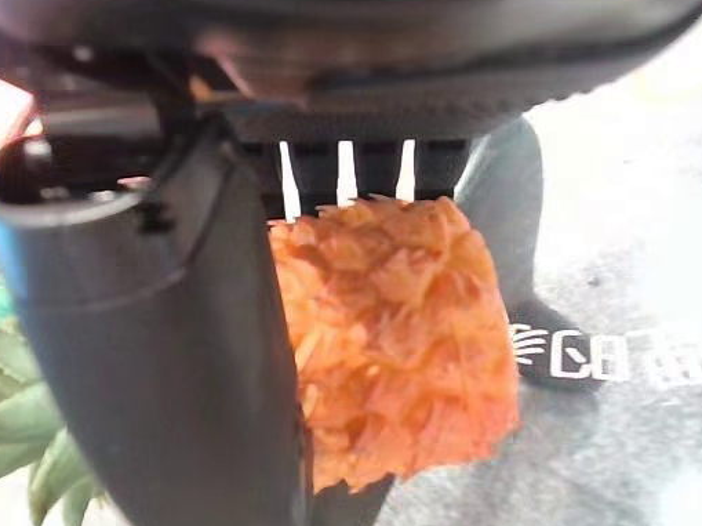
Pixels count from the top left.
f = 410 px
1. Depth estimate for the surface at [166, 482], please. I need it in millimetres. A rough figure will do. Reply in plain English.
62mm from the camera.
2. Let me check the distance from the surface at [349, 424] to the surface at [363, 227]. I need it in millimetres. A rough figure will do. Reply in plain English.
Roughly 46mm.
3. Along the viewing direction, how far away is the surface at [349, 424] (millimetres)? A rough figure will do. Reply in plain English.
I'd estimate 86mm.
4. Which is farther out, the surface at [262, 490] or the surface at [477, 296]? Reply in plain English.
The surface at [477, 296] is further.
5. Camera-to-surface at [363, 227] range (millimetres)? A rough figure will do. Reply in plain English.
About 103mm from the camera.
